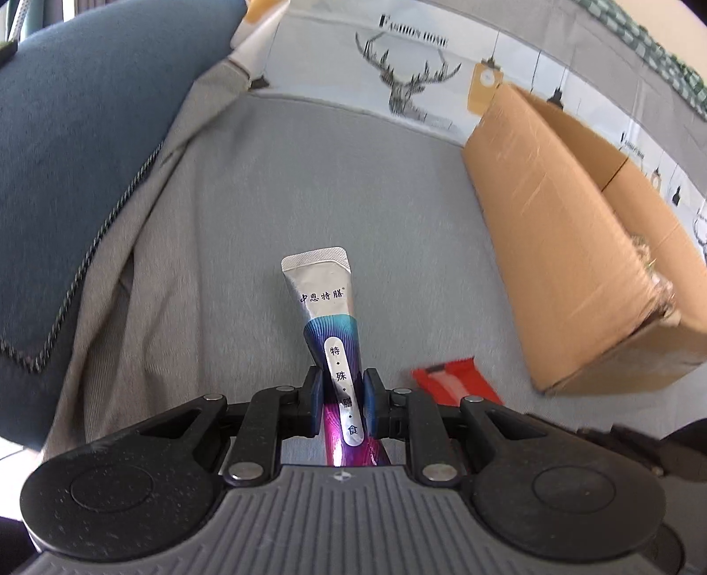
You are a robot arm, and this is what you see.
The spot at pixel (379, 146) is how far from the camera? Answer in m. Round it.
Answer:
0.37 m
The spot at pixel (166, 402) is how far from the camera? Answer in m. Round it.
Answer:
0.14 m
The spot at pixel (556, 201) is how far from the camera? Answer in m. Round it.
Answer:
0.23 m
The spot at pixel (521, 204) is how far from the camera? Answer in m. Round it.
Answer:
0.28 m
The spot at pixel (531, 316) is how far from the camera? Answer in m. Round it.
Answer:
0.25 m
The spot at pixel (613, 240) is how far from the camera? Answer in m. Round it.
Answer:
0.17 m
